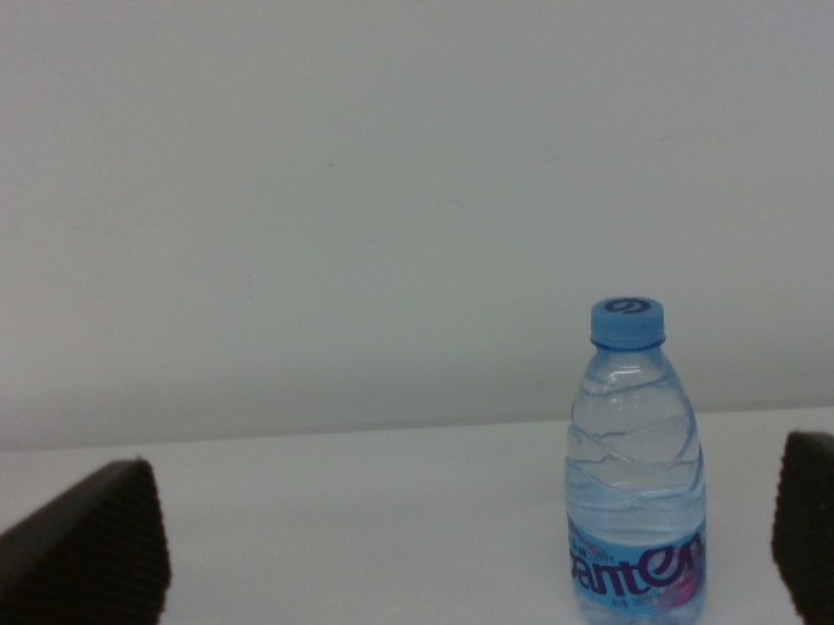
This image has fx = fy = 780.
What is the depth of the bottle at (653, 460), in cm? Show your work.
True size ≈ 5.9 cm
Opposite edges: (567, 460), (702, 460)
Size in the image = 702 - 567 = 135 px
Depth = focal length * true size / size in the image = 780 * 5.9 / 135 = 34.1 cm
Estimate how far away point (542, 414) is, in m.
0.660
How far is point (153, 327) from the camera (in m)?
0.650
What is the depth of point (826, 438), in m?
0.116
